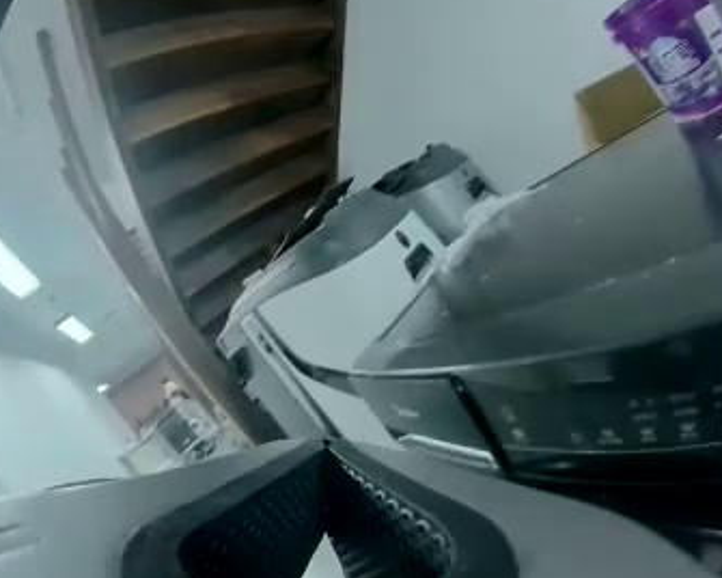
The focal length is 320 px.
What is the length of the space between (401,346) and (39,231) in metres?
2.808

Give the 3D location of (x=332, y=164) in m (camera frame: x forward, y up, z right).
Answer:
(2.014, 0.800, -0.173)

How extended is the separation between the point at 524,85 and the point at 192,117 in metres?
1.387

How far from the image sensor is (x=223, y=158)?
1352 millimetres

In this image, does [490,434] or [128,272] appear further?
[128,272]

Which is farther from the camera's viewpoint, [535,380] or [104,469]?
[104,469]

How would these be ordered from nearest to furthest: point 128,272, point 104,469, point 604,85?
point 604,85 < point 128,272 < point 104,469

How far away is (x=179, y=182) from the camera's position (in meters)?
1.215

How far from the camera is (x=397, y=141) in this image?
5.585 ft

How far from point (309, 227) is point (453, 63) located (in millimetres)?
1135

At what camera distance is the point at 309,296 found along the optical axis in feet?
2.284

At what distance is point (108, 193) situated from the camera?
4.278ft

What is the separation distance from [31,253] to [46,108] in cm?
153.0

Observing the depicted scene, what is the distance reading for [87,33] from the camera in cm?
61.2

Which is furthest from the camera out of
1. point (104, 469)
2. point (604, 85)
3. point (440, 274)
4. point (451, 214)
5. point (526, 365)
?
point (104, 469)

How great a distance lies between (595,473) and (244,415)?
1.658 meters

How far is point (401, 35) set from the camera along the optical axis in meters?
1.329

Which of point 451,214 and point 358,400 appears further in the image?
point 451,214

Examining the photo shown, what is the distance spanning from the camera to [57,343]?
10.000ft

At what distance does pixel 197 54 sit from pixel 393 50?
931mm

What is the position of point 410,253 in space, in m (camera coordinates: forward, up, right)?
(0.794, 0.087, 0.122)

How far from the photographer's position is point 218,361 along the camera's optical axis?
1.584 metres

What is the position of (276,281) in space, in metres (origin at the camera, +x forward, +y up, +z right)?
(0.735, 0.017, -0.194)
